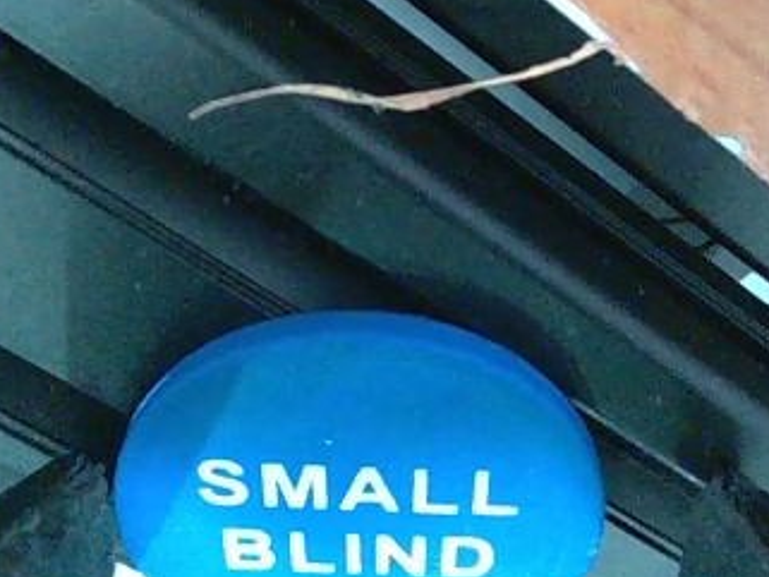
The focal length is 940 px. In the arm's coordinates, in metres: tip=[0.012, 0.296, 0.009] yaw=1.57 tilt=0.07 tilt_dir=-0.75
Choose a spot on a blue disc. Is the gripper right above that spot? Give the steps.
Blue disc: at (355, 489)
Spot straight below the gripper: (409, 503)
Error right in the image ≈ -0.005 m
Error up in the image ≈ 0.009 m
Image right, in the arm's axes = (cos(yaw), sin(yaw)) = (cos(1.57), sin(1.57)) = (0.001, 1.000)
Image up, in the arm's axes = (-sin(yaw), cos(yaw)) = (-1.000, 0.001)
Move = error right × image right + error up × image up = -0.005 × (0.001, 1.000) + 0.009 × (-1.000, 0.001) = (-0.009, -0.005) m
New position = tip + move = (0.012, 0.296) + (-0.009, -0.005) = (0.003, 0.291) m
Length of the move = √((-0.009)² + (-0.005)²) = 0.010 m
Lined up (within 0.02 m)? 0.010 < 0.02, so yes
